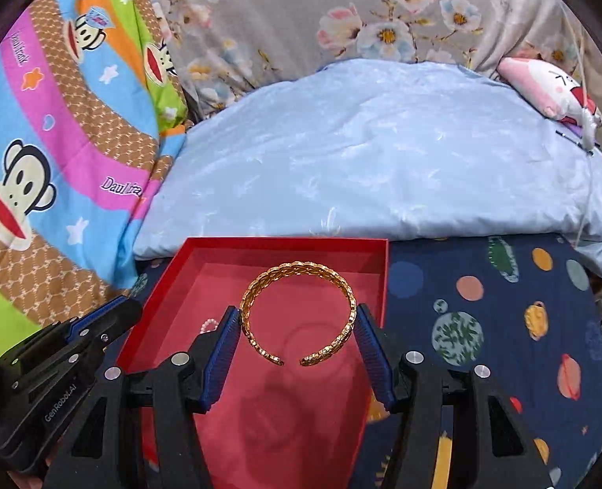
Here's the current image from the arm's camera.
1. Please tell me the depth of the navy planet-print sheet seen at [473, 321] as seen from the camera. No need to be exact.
About 174 millimetres.
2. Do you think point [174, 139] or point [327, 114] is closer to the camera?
Point [327, 114].
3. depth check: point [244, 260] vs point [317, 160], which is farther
Point [317, 160].
